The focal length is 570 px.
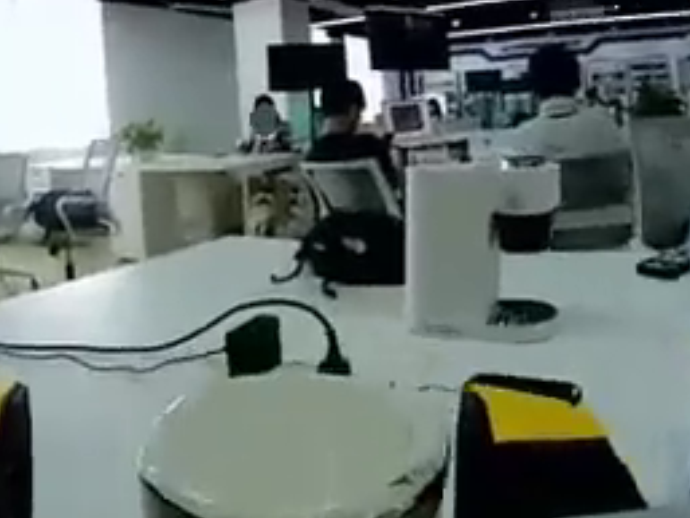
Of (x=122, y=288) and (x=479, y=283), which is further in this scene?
(x=122, y=288)

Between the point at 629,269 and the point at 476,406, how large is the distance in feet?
3.03

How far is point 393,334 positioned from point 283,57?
3857 mm

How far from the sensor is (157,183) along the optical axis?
12.664 ft

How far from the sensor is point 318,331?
0.75 m

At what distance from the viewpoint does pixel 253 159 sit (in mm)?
3967

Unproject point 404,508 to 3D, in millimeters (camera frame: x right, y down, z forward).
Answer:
(11, 43, 89)

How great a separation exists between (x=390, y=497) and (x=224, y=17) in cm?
679.3

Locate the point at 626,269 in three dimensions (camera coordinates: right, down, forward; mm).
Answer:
(490, 40, 901)

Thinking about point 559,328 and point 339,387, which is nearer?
point 339,387

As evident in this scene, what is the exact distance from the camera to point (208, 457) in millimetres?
98

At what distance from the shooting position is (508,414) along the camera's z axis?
0.333 ft

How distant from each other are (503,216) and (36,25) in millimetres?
5568

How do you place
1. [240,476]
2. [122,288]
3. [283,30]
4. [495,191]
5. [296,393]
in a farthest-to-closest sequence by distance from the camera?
[283,30], [122,288], [495,191], [296,393], [240,476]

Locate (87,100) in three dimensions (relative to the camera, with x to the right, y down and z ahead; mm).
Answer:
(-2649, -1592, 5244)

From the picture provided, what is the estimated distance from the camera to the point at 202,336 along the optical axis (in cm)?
73.8

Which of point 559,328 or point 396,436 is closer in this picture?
point 396,436

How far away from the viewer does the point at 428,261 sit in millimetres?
723

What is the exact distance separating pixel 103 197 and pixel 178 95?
10.452 feet

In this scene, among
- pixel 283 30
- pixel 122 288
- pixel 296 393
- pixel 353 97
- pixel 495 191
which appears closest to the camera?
pixel 296 393

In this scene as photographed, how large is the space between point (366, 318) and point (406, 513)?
71.8 centimetres

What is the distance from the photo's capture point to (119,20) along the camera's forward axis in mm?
5251

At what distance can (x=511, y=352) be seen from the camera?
0.65 meters
